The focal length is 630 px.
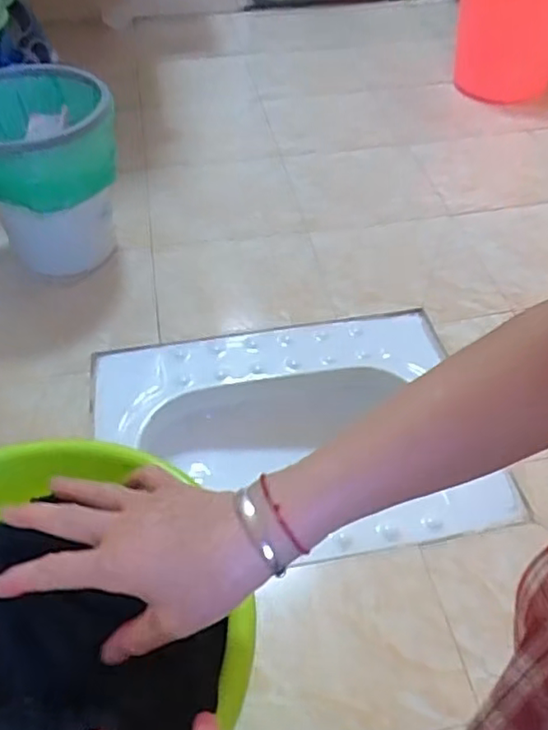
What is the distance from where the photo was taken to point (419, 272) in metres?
1.155

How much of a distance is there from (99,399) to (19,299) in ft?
1.005

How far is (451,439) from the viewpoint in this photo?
1.117 feet

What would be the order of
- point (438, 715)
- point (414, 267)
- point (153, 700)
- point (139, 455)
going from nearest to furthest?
1. point (153, 700)
2. point (139, 455)
3. point (438, 715)
4. point (414, 267)

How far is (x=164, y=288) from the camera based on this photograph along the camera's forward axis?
42.41 inches

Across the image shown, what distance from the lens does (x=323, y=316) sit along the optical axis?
110.0 cm

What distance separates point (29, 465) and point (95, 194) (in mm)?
619

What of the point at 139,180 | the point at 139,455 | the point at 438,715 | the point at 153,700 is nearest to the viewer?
the point at 153,700

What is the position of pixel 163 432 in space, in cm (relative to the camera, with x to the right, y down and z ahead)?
(-16.9, 10.5, 97.0)

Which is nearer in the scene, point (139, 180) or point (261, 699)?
point (261, 699)

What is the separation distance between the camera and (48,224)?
1032 millimetres

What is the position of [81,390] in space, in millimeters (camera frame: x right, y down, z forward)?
(-290, 39, 966)

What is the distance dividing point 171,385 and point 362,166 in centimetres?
76.4

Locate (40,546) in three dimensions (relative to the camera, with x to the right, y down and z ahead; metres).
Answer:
(-0.139, 0.109, 0.379)

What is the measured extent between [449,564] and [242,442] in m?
0.383

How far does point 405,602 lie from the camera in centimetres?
72.4

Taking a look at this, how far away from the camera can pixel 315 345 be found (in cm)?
103.1

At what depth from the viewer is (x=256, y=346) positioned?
1.033 metres

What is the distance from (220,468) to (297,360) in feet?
0.687

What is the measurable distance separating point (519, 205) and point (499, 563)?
0.826m

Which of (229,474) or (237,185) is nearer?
(229,474)

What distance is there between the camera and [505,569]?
731mm

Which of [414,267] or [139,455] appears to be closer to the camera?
[139,455]
